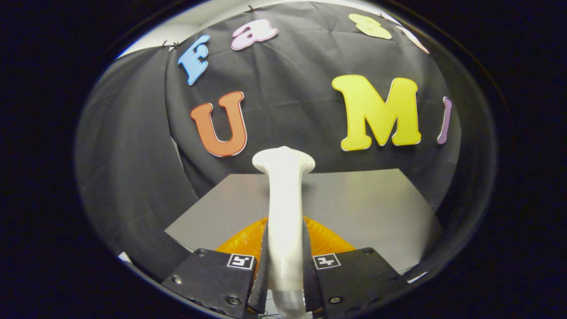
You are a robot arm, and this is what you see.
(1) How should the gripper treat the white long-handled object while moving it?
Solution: Keep a firm, steady grip
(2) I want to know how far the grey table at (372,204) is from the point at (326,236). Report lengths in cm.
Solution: Somewhere around 16.7 centimetres.
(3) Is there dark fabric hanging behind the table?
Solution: Yes, a black cloth
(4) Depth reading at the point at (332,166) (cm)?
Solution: About 50.8 centimetres from the camera.
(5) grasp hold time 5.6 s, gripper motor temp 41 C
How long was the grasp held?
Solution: The grasp was held for 5.6 s.
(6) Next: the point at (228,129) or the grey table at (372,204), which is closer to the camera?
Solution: The grey table at (372,204) is in front.
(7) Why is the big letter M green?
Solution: The big M isn't green, it's yellow.
